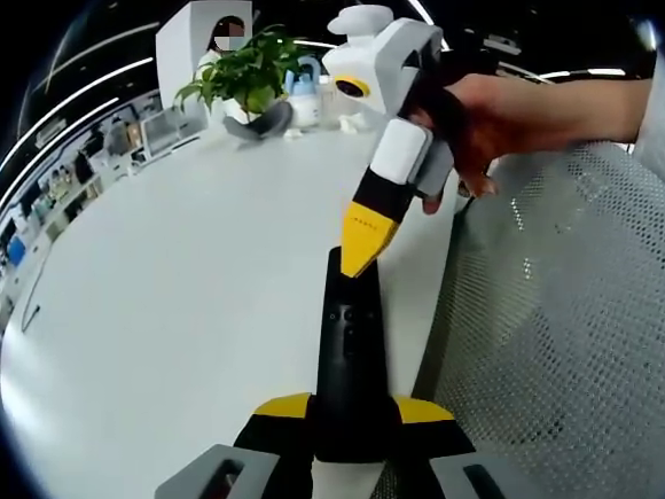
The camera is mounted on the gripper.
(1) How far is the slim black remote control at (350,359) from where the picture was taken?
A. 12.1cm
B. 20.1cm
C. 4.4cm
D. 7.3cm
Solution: A.
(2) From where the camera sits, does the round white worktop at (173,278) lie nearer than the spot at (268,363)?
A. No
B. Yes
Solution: A.
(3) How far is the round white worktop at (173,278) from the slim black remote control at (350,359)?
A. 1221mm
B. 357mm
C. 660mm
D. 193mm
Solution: D.
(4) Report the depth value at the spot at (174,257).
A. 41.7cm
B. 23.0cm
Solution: B.
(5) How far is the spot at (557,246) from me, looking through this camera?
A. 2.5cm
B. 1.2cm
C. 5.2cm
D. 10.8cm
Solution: D.
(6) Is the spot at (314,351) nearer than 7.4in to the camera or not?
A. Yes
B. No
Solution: A.
